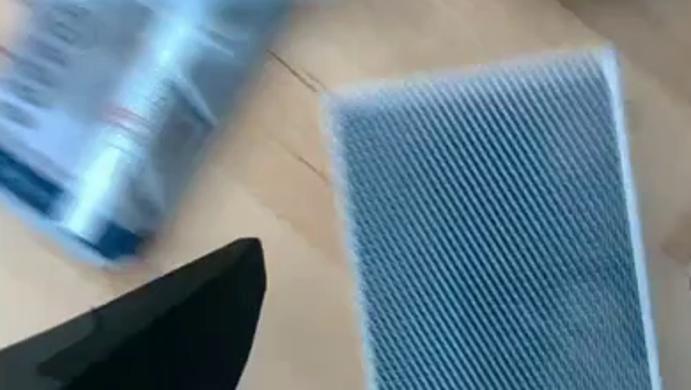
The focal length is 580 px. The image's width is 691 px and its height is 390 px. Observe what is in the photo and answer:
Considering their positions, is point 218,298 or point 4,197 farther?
point 4,197

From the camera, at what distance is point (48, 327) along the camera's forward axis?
17.5 cm

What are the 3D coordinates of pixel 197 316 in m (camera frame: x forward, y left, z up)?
(0.085, 0.020, -0.017)

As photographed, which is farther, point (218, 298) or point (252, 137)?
point (252, 137)

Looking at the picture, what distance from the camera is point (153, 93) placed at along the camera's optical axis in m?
0.153

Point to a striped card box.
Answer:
(496, 259)

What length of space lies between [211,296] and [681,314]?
11.7 cm

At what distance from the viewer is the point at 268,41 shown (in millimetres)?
154

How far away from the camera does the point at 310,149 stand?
154 mm

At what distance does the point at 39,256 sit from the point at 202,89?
6.7 cm

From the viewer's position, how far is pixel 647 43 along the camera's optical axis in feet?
0.436

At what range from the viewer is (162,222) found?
165 mm

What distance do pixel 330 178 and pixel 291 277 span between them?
0.094 ft

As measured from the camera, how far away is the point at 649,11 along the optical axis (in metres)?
0.132

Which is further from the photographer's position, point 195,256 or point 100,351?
point 195,256

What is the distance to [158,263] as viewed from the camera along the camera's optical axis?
168 millimetres

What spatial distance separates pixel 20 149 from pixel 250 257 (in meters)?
0.093

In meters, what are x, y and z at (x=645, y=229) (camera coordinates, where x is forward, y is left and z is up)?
(0.137, -0.076, -0.009)
